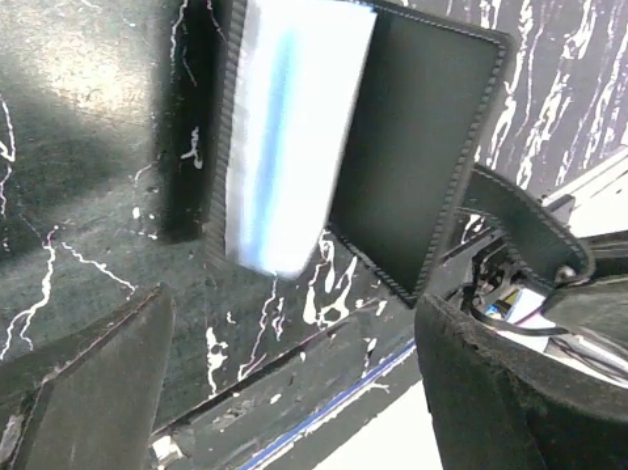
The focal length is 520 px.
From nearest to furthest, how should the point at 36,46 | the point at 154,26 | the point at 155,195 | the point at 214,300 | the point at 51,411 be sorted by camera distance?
the point at 51,411
the point at 36,46
the point at 154,26
the point at 155,195
the point at 214,300

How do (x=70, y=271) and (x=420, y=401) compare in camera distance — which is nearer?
(x=70, y=271)

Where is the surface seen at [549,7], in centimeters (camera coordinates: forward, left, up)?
(35.2, -16.1, 15.6)

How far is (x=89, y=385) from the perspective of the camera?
0.090 meters

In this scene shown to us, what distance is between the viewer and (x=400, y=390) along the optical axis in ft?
1.418

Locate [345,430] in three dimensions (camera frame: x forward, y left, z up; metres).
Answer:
(0.383, -0.023, -0.145)

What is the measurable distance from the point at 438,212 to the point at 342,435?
0.267 metres

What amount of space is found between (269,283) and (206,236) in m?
0.053

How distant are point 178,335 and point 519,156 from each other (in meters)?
0.316

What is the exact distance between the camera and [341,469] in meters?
0.412

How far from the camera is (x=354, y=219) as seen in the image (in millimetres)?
206

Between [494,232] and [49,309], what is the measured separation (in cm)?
37.4

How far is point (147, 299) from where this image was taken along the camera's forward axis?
129 millimetres

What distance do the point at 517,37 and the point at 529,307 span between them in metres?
0.317

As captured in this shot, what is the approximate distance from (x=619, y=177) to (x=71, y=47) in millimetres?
715

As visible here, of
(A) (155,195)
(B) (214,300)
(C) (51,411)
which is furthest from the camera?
(B) (214,300)

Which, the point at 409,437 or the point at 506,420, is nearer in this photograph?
the point at 506,420

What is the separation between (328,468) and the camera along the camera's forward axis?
39.3 cm

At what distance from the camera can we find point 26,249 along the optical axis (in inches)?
6.25

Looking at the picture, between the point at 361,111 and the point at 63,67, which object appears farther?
the point at 361,111

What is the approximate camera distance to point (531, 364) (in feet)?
0.295

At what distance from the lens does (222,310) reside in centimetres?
23.6

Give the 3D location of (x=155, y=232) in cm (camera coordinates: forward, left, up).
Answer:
(19.2, 6.0, 0.1)
